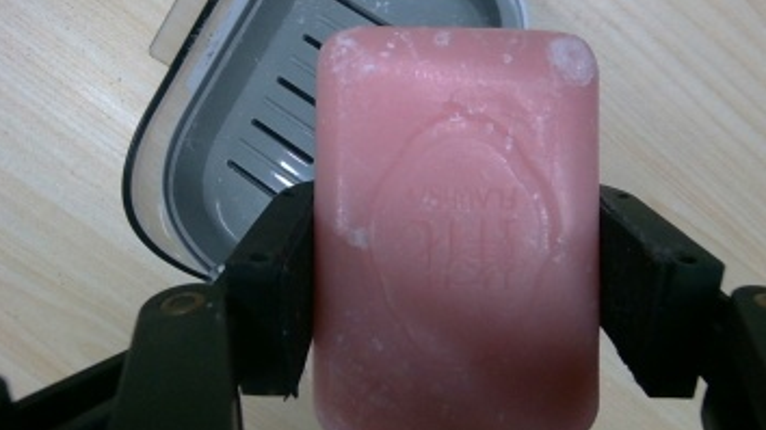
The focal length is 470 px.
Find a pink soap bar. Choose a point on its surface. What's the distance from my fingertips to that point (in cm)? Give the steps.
Where the fingertips would meet: pixel (447, 212), depth ≈ 11.2 cm
Pink soap bar: pixel (457, 355), depth ≈ 7.7 cm
Ahead = object depth - fingertip depth = 7.7 - 11.2 = -3.5 cm
Right of the fingertips ≈ -0.1 cm
Down from the fingertips ≈ 2.2 cm
Total distance = √(ahead² + right² + down²) = √((-3.5)² + (-0.1)² + 2.2²) = 4.1 cm
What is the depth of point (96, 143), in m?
0.180
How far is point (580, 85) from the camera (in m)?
0.078
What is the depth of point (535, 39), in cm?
7.9
